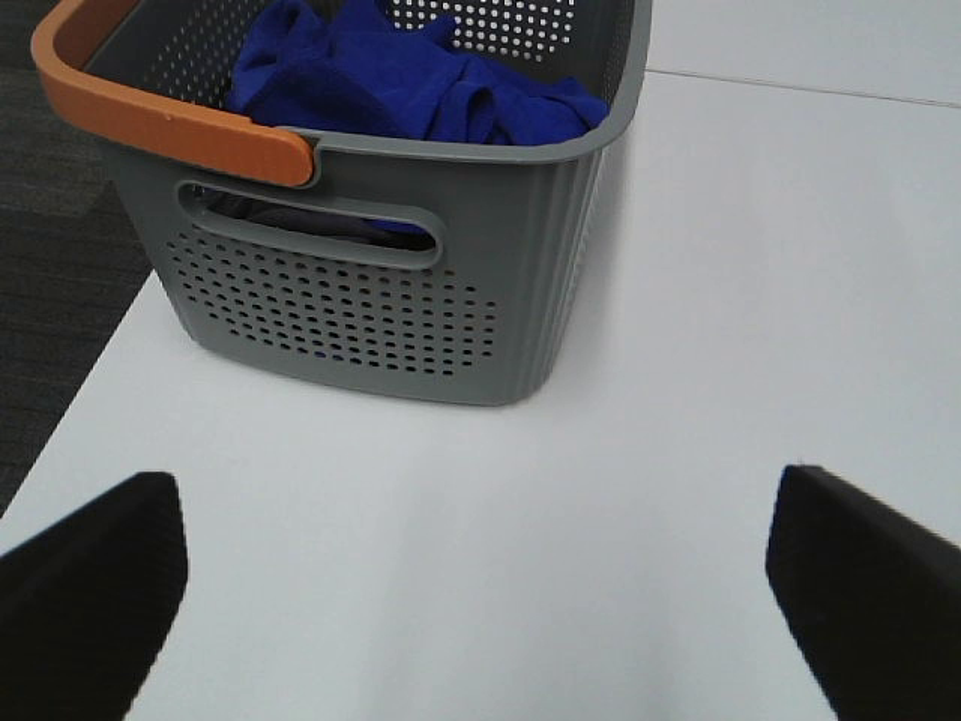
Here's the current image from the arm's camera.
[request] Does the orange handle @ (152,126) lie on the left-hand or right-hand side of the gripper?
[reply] left
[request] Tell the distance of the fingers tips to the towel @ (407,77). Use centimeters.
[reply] 42.0 cm
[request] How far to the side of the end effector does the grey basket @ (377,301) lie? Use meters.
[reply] 0.045 m to the left
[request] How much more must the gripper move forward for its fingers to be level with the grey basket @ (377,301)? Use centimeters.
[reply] 24.1 cm
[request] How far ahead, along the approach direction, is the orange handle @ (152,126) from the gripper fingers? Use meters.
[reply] 0.203 m
